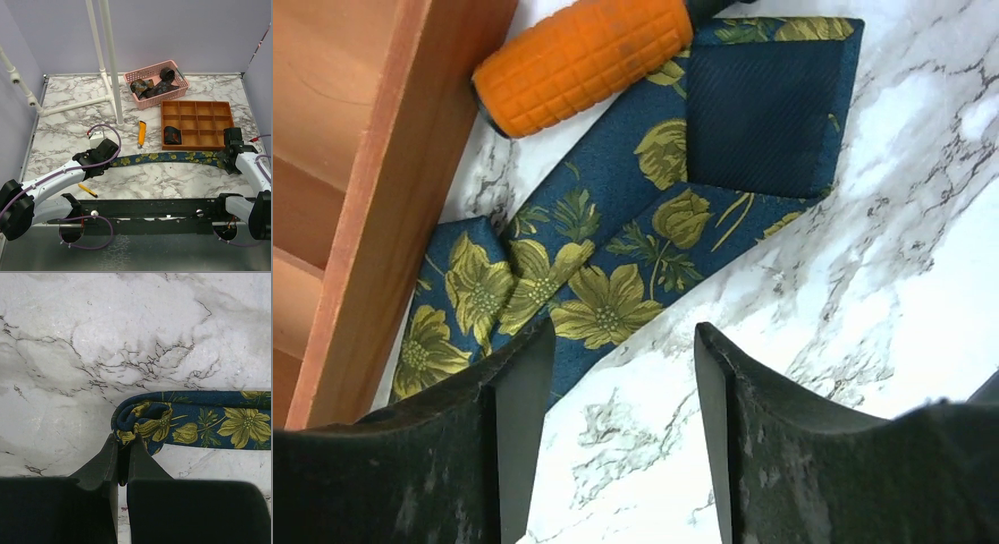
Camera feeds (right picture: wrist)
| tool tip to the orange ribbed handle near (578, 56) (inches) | 3.3 |
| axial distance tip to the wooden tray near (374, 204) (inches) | 0.3 |
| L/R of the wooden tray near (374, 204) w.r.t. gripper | left |
